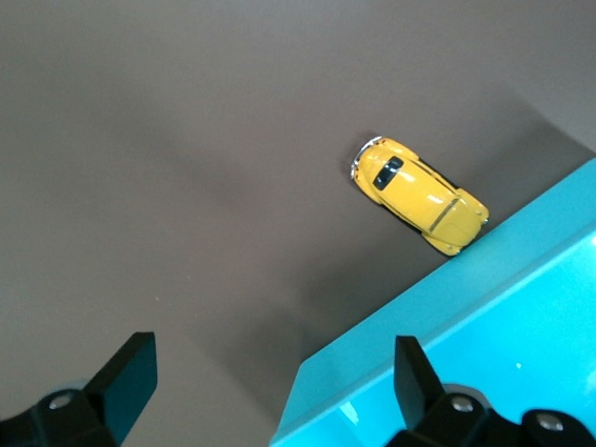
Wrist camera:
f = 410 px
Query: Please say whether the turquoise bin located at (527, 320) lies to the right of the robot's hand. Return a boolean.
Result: True
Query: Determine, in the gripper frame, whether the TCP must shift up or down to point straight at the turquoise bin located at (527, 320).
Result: Down
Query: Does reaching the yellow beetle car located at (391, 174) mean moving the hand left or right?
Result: Right
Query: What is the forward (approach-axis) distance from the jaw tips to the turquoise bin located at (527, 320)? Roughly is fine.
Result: 16cm
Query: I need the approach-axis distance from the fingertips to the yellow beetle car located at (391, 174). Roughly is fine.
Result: 14cm
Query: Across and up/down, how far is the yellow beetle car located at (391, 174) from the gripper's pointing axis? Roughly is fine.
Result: 7cm to the right and 6cm up
